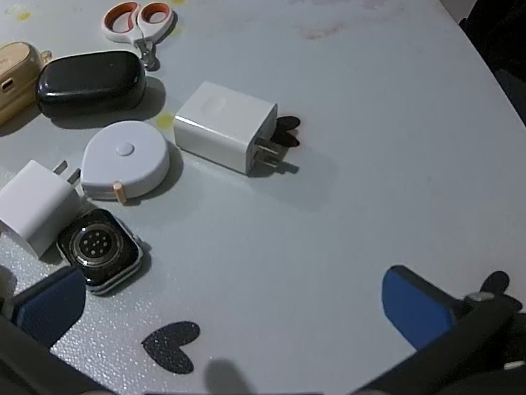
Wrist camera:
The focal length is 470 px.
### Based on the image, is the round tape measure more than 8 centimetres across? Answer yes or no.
No.

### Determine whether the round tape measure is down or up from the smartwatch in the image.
Up.

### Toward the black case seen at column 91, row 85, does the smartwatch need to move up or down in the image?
Up.

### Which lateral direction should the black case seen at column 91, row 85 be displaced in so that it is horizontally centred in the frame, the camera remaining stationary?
Right.

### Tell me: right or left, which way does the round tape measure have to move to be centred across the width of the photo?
Right.

